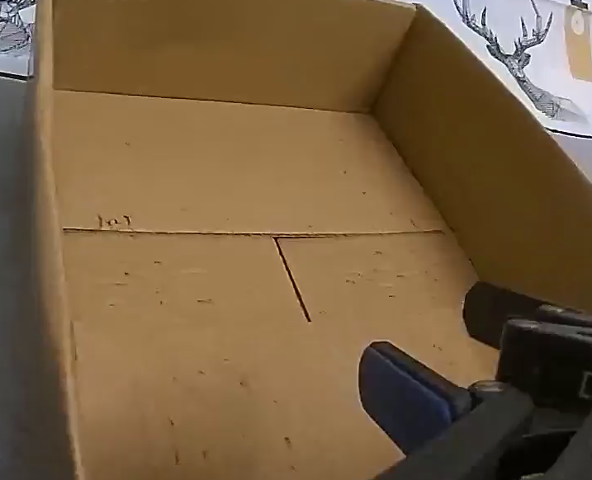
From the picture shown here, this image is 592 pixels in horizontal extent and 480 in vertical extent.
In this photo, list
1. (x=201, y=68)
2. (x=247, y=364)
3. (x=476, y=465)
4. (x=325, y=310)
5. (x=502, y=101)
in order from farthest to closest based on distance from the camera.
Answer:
(x=201, y=68), (x=502, y=101), (x=325, y=310), (x=247, y=364), (x=476, y=465)

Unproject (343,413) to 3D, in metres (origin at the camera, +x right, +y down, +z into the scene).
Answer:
(0.026, 0.086, 0.299)

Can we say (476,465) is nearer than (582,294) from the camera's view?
Yes

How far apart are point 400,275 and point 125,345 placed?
0.588ft

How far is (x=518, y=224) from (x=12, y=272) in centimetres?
30.6

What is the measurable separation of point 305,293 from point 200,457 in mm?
120

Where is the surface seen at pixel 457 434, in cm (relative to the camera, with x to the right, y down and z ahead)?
(2.4, 2.8, 8.5)

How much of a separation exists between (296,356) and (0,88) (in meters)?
0.29

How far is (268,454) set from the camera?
270 mm

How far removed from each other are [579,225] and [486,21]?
511 mm

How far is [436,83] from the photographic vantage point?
0.44m

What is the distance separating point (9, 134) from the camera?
1.264ft

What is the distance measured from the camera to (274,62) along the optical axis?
437mm

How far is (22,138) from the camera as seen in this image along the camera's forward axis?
387 mm

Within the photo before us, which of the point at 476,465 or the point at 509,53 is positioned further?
the point at 509,53

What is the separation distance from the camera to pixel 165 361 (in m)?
0.29

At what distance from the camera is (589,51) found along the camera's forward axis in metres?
0.83

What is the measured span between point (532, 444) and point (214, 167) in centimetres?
33.0

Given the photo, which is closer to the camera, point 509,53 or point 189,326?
point 189,326

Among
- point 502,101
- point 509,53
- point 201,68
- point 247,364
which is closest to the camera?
point 247,364

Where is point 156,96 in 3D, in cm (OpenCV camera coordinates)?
(-9.9, -10.3, 42.6)

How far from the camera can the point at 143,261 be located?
323mm

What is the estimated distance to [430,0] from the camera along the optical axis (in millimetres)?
715
